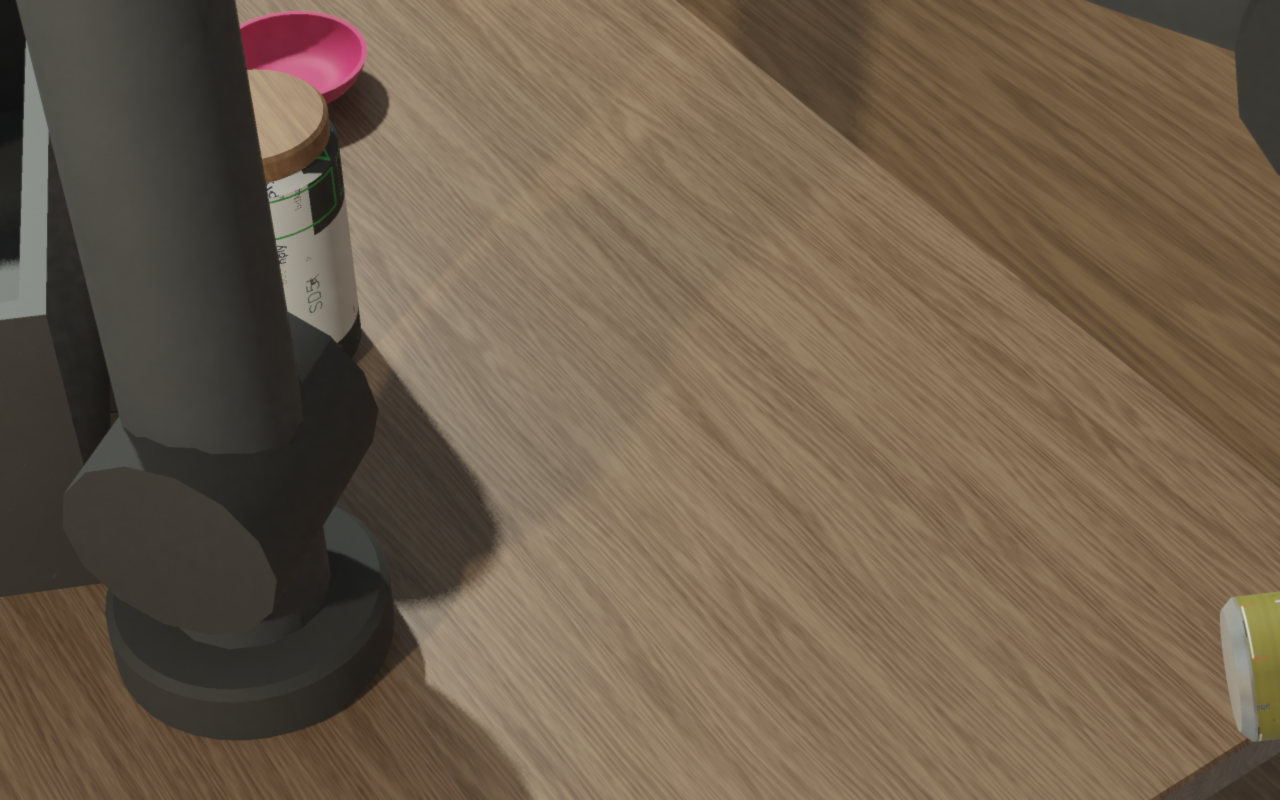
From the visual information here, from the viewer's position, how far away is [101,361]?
1.129m

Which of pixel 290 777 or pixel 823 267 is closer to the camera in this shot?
pixel 290 777

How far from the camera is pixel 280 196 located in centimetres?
105.8

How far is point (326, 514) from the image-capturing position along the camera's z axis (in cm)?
95.6

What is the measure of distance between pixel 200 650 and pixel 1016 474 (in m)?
0.410

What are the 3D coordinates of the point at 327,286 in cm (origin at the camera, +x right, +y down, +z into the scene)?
(-15.7, -5.7, 111.2)

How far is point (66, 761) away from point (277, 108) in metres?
0.326

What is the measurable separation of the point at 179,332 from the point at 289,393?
0.237 ft

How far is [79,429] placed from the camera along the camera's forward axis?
1.002m

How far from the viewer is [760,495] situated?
43.16 inches

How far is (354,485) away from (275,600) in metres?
0.187

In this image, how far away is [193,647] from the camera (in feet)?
3.221

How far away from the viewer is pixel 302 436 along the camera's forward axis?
36.55 inches

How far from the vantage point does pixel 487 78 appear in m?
1.352

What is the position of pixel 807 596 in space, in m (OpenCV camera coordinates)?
(0.079, 0.093, 1.048)

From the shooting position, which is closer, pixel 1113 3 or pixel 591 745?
pixel 1113 3

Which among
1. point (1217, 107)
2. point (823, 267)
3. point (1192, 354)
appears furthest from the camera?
point (823, 267)

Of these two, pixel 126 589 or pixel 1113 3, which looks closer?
pixel 1113 3

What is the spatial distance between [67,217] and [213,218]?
0.874ft

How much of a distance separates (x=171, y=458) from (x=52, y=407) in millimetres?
110

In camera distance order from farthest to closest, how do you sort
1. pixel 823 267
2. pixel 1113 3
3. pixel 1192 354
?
pixel 823 267
pixel 1192 354
pixel 1113 3

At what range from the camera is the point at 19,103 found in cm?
132.0

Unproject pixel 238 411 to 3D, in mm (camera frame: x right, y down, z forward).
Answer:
(-161, 5, 888)
